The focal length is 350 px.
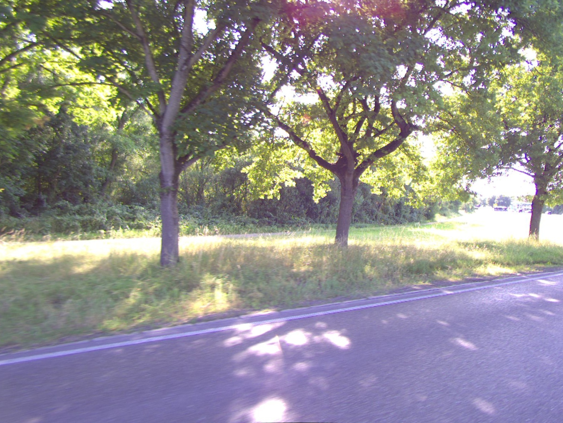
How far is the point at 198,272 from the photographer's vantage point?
7.86 m

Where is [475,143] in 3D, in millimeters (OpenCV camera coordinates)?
(8507, -2823, 14737)

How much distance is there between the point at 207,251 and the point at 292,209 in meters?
28.9

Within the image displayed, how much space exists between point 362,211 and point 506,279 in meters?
35.5

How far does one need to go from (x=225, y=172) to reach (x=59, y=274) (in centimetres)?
2266

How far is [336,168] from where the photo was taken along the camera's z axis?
15.0 m

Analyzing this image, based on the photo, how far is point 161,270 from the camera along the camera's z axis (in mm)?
7851

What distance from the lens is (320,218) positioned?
3606 centimetres

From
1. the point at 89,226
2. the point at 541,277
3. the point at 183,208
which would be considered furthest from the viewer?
the point at 183,208

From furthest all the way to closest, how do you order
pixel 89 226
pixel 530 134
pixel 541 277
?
pixel 89 226, pixel 530 134, pixel 541 277

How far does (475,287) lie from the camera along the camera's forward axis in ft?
23.4

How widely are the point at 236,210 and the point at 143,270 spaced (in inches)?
912

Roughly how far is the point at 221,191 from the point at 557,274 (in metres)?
26.3

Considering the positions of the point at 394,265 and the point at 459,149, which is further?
the point at 459,149

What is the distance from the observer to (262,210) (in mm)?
30720

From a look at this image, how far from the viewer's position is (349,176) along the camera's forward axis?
1488 centimetres

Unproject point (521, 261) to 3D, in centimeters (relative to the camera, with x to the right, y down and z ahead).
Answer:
(829, 166, 1152)

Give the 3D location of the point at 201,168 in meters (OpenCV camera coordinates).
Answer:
(-7.60, -3.95, 33.48)

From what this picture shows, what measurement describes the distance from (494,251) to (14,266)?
15743 mm

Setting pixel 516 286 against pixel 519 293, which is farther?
pixel 516 286

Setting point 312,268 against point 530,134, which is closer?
point 312,268

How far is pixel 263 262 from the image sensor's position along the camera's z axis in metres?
9.31

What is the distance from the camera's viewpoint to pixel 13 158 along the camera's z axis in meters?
18.7
